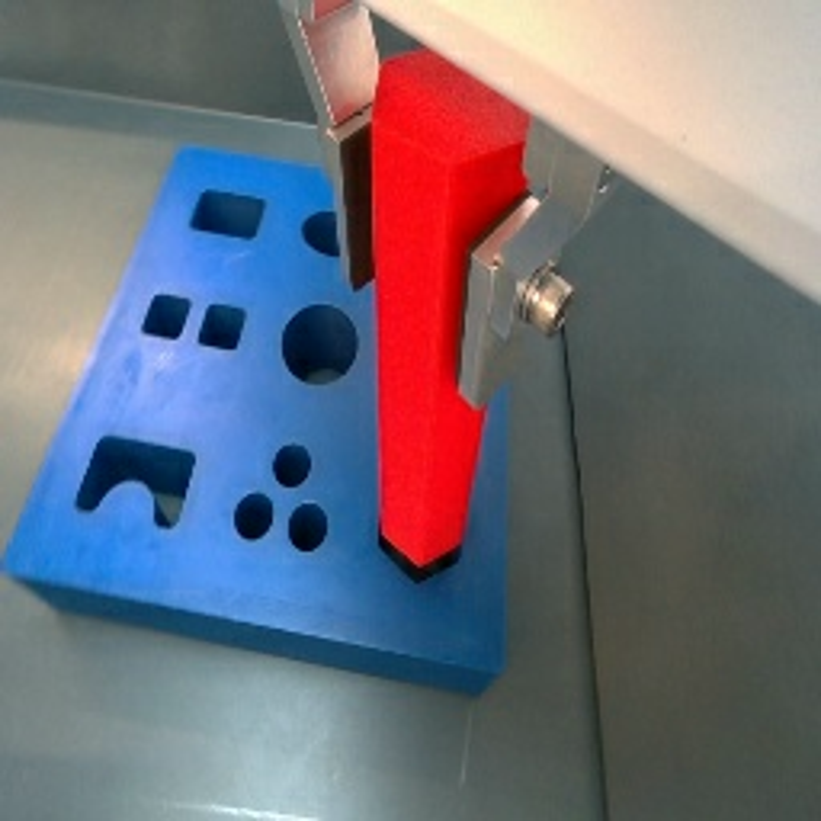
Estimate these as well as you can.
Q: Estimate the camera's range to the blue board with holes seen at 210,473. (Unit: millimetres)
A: Its depth is about 246 mm.
